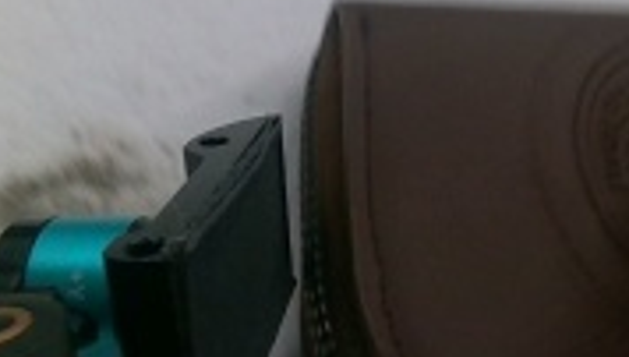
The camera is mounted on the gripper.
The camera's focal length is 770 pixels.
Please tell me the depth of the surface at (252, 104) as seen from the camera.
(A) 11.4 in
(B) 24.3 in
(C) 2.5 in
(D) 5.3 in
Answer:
D
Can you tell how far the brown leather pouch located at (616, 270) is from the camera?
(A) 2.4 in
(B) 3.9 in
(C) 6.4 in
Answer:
B
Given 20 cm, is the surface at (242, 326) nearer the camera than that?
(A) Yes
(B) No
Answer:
A
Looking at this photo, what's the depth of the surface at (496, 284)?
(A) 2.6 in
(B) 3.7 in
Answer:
B
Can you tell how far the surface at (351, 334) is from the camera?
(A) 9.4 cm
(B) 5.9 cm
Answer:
A
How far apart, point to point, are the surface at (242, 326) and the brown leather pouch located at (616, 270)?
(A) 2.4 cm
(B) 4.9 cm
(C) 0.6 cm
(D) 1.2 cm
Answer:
B
